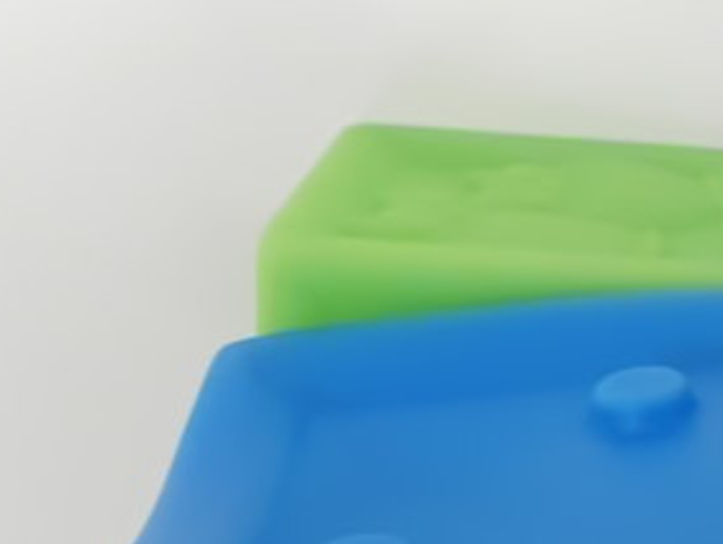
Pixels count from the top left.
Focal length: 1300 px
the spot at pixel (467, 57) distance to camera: 6.2 in.
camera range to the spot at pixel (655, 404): 3.6 in.
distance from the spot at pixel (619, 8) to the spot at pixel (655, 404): 3.0 in.
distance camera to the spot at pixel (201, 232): 6.7 in.
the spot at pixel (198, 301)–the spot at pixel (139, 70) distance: 1.2 in.
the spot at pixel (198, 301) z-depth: 6.8 in.
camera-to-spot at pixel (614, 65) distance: 6.1 in.
